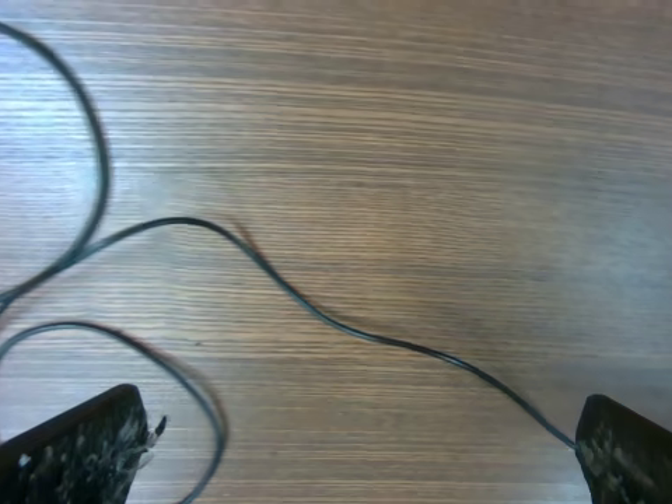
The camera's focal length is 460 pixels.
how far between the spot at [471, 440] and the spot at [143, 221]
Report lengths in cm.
roughly 23 centimeters
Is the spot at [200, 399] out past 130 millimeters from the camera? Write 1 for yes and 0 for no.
1
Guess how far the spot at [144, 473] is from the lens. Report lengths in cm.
roughly 28 centimeters
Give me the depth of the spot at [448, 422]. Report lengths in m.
roughly 0.27 meters
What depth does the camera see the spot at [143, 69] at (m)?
roughly 0.24 meters
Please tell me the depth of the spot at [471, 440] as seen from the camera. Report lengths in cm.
roughly 28 centimeters
